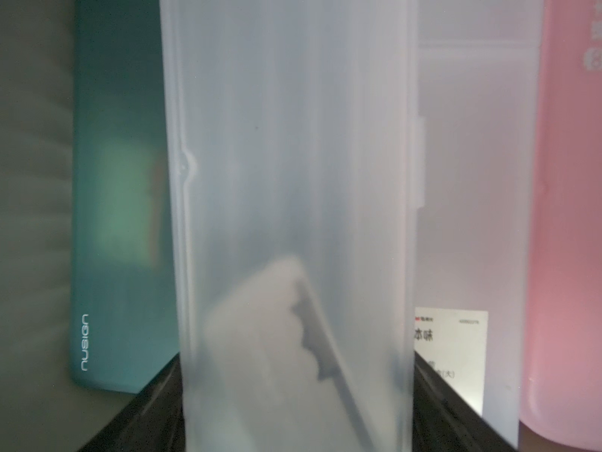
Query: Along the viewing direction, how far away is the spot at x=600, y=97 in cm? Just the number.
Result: 11
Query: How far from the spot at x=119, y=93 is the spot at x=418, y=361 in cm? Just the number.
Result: 17
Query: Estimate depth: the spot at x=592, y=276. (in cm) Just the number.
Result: 12
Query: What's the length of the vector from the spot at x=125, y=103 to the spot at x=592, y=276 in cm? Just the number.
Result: 24
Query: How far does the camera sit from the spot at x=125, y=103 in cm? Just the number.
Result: 13
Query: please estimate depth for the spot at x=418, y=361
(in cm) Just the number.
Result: 8
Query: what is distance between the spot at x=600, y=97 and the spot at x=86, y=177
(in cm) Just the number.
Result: 25
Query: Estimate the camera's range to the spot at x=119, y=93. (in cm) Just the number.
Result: 13
